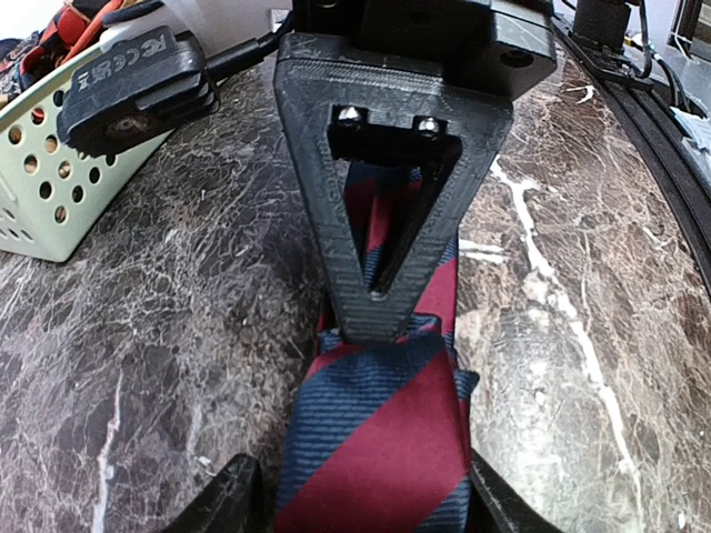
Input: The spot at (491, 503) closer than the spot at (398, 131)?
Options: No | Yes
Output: Yes
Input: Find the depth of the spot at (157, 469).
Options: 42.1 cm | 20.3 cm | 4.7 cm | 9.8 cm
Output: 9.8 cm
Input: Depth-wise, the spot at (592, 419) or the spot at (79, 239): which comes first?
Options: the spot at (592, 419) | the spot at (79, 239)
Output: the spot at (592, 419)
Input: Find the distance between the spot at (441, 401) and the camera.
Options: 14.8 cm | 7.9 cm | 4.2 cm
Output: 7.9 cm
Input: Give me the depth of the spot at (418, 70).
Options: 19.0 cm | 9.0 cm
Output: 9.0 cm
